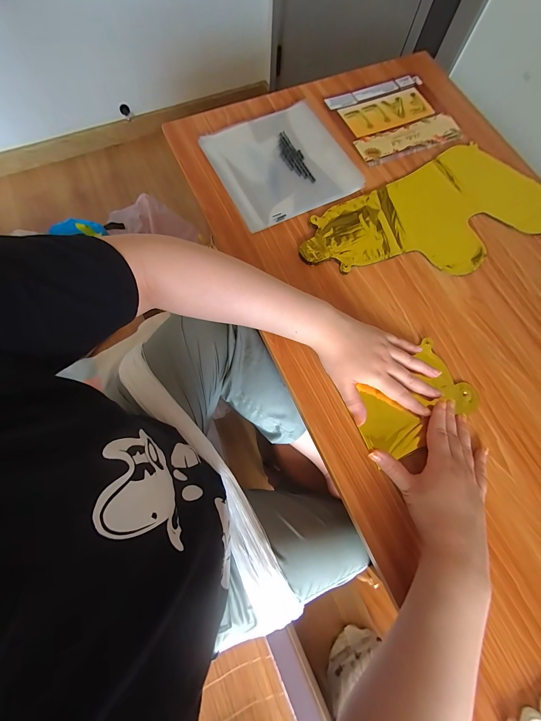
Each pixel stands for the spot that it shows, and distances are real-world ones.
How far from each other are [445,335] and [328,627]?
1.062 meters

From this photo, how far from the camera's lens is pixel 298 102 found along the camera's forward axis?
1.620 feet

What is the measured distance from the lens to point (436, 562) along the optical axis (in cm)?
27.9

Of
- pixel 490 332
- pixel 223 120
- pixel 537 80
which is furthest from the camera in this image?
pixel 537 80

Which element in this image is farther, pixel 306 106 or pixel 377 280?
pixel 306 106

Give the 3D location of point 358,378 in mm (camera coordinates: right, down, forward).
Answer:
(106, 22, 349)

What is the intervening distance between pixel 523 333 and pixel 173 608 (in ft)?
1.699

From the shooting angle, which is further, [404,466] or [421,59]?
[421,59]

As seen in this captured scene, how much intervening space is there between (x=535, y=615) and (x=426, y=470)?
19.1 cm

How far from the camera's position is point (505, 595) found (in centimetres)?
31.9

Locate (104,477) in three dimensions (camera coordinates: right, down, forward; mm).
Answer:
(-142, 100, 246)

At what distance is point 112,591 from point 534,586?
431mm

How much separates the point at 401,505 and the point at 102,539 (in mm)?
299

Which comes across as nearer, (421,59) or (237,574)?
(237,574)

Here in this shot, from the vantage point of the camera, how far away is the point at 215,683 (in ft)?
1.812

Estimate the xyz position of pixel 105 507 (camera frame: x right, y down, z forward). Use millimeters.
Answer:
(-135, 120, 236)

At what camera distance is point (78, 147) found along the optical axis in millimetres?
1408

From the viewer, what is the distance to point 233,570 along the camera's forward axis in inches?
18.15

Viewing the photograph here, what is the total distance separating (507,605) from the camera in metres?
0.315

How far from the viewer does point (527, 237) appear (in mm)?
452

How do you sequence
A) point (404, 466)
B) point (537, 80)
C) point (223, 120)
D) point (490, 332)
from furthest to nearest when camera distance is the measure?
point (537, 80) > point (223, 120) > point (490, 332) > point (404, 466)

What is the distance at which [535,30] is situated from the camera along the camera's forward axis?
0.607 meters

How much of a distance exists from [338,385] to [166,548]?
24.4 centimetres
